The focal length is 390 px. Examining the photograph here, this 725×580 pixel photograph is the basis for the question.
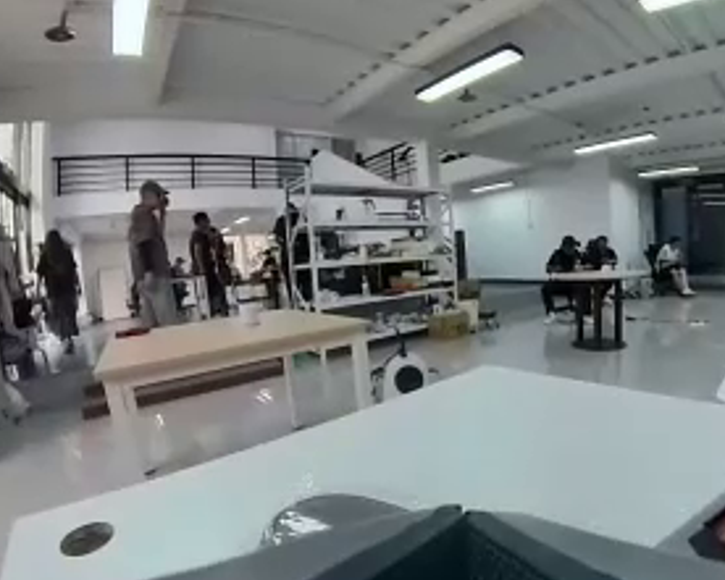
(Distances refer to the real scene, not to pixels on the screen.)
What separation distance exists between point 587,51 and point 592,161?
2224mm

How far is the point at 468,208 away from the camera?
18.941ft

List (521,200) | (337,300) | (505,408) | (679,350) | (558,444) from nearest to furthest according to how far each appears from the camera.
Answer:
(558,444) < (505,408) < (679,350) < (337,300) < (521,200)

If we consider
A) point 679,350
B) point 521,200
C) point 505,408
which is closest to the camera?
point 505,408

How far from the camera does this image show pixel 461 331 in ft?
14.305

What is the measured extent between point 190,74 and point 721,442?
420.9 centimetres

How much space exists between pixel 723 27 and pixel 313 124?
4.043 meters

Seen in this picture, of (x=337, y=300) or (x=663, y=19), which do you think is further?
(x=337, y=300)

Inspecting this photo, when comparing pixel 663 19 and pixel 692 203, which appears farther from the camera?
pixel 692 203

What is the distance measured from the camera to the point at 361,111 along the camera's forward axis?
4.442 meters

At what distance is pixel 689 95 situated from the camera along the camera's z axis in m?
3.296

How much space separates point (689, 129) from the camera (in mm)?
3954

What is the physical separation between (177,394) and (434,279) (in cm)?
294.8

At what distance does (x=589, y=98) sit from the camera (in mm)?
3478

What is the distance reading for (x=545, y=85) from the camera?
365.8 cm

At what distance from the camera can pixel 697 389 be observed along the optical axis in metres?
2.004

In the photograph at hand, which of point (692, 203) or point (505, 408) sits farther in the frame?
point (692, 203)

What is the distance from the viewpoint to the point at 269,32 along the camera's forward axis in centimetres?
276.2

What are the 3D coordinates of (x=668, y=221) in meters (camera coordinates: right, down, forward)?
(4.541, -1.129, 4.796)

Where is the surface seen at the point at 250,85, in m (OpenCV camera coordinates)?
(-1.140, -1.981, 3.723)

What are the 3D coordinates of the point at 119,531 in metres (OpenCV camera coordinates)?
(-0.250, 0.228, 0.337)

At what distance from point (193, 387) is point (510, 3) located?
389.6 cm

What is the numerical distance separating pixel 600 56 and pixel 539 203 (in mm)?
2466
